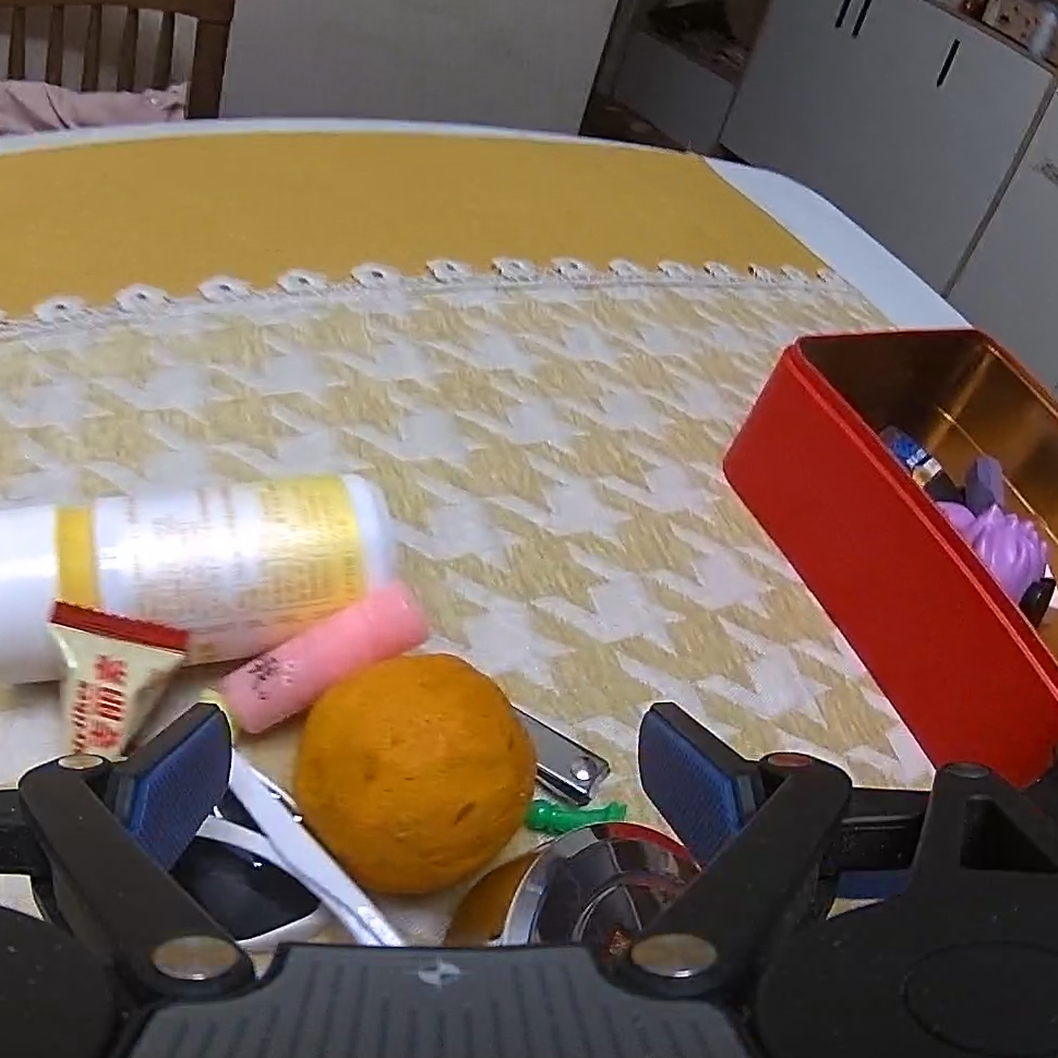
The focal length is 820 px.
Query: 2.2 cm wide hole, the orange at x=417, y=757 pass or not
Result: Nope.
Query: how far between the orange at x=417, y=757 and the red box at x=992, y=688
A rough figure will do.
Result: Approx. 19 cm.
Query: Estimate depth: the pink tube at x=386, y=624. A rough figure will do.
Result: Approx. 19 cm.
